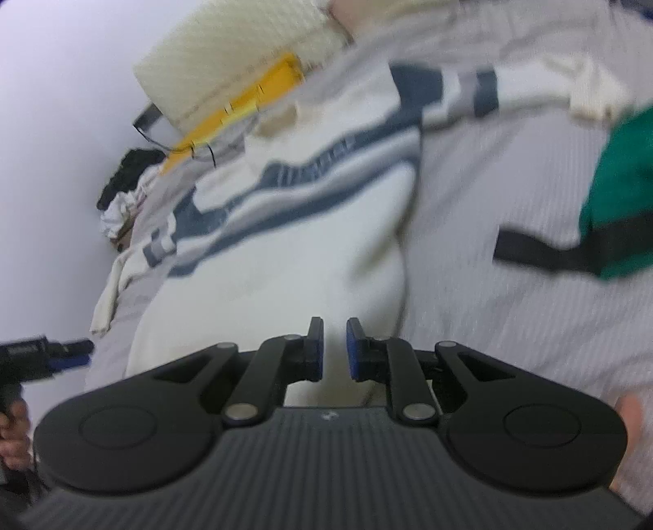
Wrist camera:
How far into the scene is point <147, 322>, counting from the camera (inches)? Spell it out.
sixteen inches
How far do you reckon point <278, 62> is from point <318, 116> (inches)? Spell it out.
twenty-four inches
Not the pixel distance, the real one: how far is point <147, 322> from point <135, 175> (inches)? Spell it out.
forty-four inches
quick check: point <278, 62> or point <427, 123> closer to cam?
point <427, 123>
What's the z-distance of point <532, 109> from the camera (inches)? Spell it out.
twelve inches
